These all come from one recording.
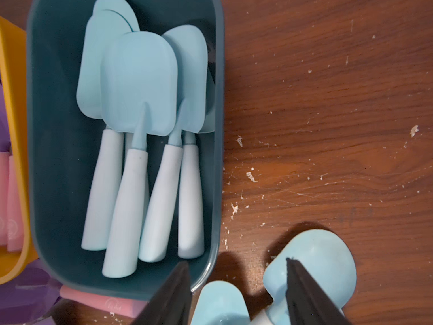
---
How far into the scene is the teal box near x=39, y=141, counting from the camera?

0.179 m

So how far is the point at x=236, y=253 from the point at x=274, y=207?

0.064 m

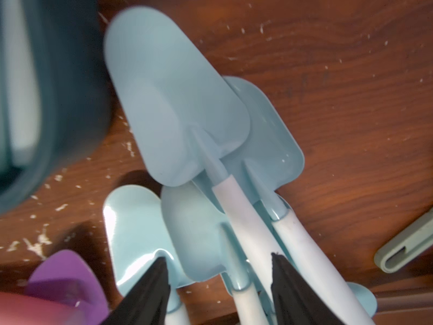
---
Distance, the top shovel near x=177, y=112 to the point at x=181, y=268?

0.117 m

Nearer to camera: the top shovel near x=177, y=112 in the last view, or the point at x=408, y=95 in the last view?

The top shovel near x=177, y=112 in the last view

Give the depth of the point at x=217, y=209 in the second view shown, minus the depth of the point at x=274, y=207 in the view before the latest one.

-0.069 m

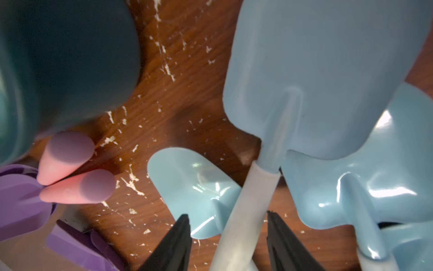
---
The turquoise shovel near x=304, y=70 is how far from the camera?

0.074 m

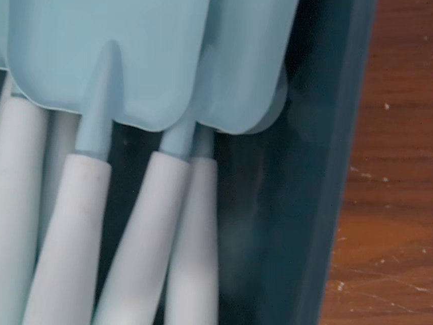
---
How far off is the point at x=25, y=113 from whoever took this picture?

0.133 m

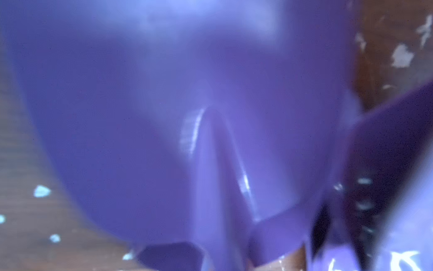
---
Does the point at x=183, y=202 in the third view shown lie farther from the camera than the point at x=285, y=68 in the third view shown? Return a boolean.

True

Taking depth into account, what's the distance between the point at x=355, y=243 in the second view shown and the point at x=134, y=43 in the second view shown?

0.242 m

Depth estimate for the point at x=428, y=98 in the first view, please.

0.177 m

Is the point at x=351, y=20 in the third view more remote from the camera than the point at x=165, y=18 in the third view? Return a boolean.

False

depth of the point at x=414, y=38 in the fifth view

0.076 m

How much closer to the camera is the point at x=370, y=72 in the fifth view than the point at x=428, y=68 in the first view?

0.100 m

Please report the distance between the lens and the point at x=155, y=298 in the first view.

0.070 m

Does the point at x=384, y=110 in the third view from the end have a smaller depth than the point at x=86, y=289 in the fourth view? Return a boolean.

True

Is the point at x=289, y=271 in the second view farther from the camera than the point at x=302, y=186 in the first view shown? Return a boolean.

False

